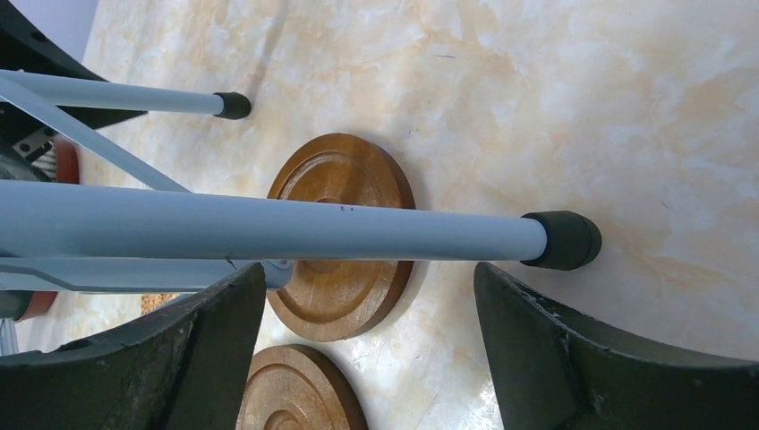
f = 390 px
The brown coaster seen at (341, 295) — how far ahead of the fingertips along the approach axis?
1.5 cm
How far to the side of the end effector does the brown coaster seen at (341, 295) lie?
Left by 1.5 cm
